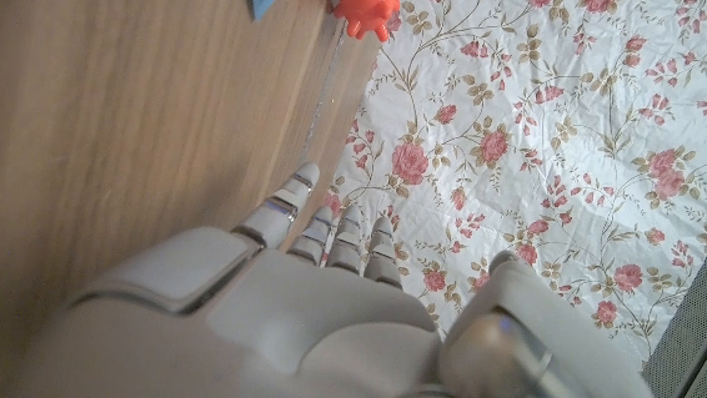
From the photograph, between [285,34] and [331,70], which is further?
[331,70]

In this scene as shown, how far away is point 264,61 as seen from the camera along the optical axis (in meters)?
0.186

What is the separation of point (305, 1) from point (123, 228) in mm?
179

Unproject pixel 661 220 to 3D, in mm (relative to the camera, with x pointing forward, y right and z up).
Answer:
(555, 662, -42)

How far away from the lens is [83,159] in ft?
0.334

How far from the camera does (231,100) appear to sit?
0.554ft

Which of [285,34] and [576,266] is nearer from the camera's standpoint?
[285,34]

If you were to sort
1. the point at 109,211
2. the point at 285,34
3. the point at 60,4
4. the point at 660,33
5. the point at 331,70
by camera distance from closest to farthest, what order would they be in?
the point at 60,4, the point at 109,211, the point at 285,34, the point at 331,70, the point at 660,33

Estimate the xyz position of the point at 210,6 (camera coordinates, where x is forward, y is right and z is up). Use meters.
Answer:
(0.129, -0.063, 0.079)

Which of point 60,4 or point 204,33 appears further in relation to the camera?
point 204,33

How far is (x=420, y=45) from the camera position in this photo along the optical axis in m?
0.562

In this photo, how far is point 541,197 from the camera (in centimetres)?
57.3

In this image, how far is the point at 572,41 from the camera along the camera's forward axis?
1.754 ft

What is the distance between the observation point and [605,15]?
0.524m

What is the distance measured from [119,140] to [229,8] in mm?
77

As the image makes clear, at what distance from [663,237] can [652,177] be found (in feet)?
0.409

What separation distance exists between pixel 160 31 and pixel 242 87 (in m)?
0.063

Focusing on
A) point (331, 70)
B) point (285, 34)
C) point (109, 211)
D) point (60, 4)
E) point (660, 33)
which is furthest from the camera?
point (660, 33)

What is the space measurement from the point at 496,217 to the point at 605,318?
33.4cm

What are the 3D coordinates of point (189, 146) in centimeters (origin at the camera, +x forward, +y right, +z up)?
(14.9, -8.4, 2.5)

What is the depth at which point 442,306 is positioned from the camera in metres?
0.622

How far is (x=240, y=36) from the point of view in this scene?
0.155 metres

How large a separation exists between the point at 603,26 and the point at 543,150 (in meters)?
0.243
